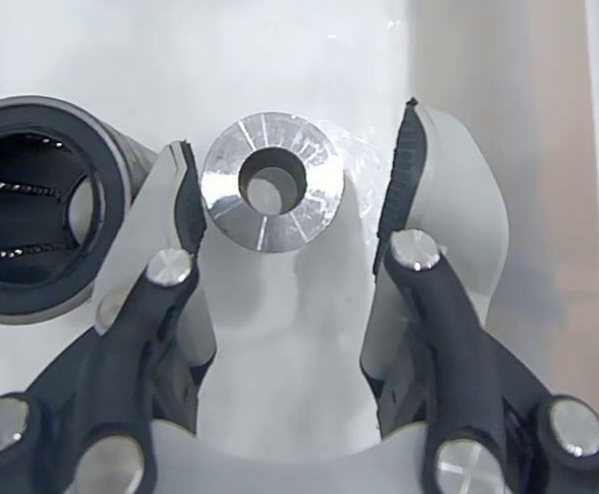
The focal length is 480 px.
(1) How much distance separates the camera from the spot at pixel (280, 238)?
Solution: 13 centimeters
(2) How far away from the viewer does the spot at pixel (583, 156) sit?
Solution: 9 centimeters
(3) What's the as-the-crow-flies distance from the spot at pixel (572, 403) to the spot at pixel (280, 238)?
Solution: 8 centimeters
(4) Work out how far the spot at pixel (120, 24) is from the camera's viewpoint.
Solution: 17 centimeters
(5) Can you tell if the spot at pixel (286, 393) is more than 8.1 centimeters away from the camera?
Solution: yes
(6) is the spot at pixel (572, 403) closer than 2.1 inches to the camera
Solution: no
